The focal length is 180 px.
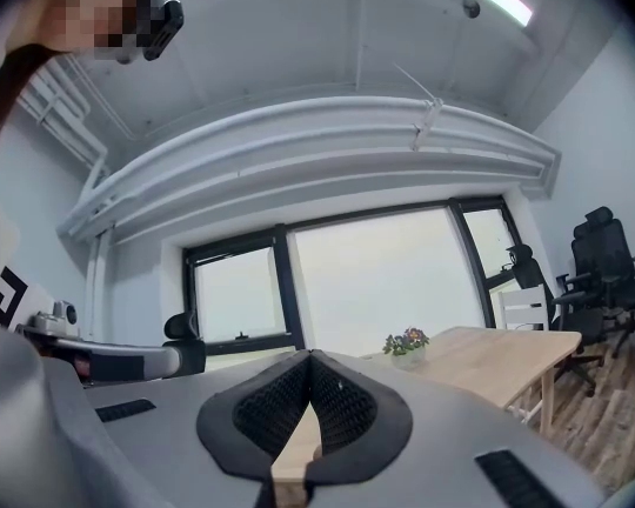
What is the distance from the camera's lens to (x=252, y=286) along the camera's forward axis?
1.350m

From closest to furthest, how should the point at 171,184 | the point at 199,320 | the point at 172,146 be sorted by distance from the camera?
the point at 172,146 → the point at 171,184 → the point at 199,320

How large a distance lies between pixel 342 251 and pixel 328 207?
36.6 cm

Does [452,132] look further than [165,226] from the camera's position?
No

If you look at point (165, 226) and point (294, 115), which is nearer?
point (294, 115)

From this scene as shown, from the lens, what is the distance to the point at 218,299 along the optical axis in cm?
132.4

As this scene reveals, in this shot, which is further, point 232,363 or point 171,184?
point 232,363

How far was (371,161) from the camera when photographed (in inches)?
49.20

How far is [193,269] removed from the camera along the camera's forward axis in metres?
1.351

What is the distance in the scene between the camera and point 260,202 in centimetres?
119.6

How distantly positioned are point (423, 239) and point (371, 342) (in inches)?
39.05

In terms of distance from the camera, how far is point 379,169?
126.8 centimetres

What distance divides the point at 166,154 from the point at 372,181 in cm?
131.5

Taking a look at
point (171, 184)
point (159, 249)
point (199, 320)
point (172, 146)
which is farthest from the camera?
point (199, 320)

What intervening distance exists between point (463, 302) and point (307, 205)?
1547mm

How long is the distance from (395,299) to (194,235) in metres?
1.669

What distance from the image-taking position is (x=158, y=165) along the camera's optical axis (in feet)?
2.443

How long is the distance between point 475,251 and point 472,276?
0.239 meters

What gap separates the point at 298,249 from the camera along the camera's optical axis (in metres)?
1.440

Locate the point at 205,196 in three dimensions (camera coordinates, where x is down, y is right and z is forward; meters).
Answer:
(-0.449, -0.854, 1.196)

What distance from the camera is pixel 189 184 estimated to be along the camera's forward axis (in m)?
0.944

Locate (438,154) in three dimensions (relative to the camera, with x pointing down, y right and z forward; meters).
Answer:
(-0.830, 0.992, 1.218)

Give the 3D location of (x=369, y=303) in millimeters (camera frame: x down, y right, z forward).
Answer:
(381, 405, 1306)
